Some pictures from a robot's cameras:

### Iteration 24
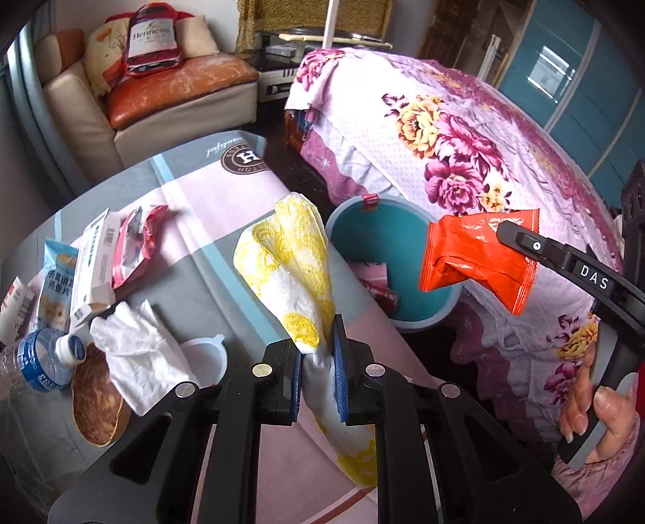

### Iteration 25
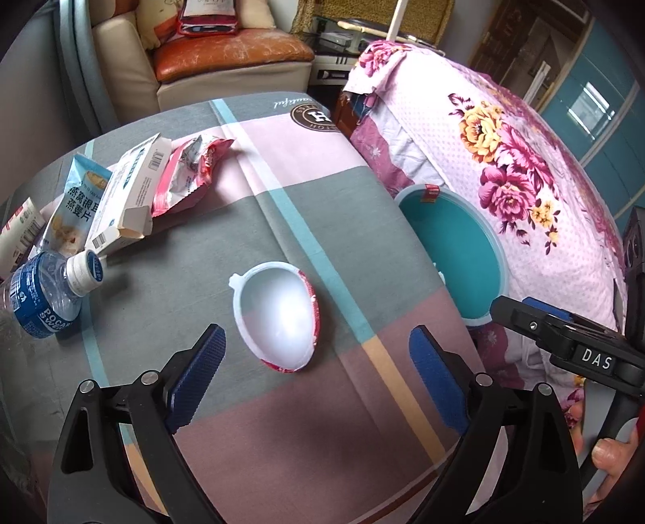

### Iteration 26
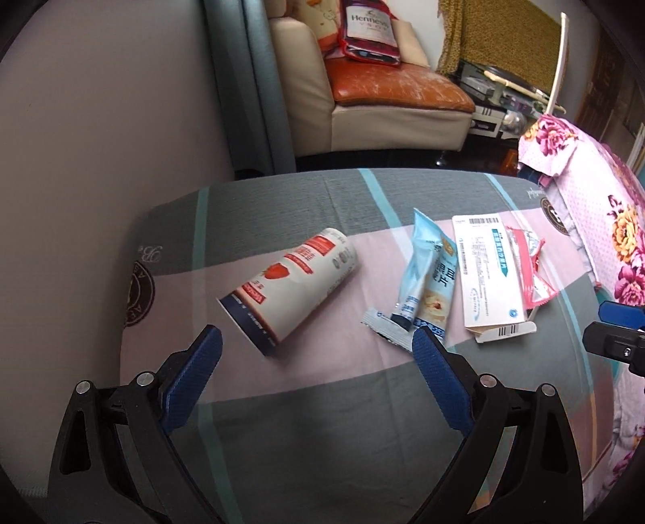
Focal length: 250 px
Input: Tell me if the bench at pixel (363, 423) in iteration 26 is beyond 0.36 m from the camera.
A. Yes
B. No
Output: B. No
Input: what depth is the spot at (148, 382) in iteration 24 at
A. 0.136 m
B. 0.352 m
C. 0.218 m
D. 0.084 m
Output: A. 0.136 m
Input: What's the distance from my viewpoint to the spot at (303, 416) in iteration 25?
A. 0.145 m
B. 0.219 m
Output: A. 0.145 m
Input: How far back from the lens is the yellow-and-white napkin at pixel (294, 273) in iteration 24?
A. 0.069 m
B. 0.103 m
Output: B. 0.103 m
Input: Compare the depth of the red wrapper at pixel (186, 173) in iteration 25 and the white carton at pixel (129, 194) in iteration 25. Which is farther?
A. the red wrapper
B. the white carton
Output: A. the red wrapper
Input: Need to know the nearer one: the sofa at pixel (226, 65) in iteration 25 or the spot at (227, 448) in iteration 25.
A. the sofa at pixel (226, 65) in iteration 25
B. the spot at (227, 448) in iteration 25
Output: B. the spot at (227, 448) in iteration 25
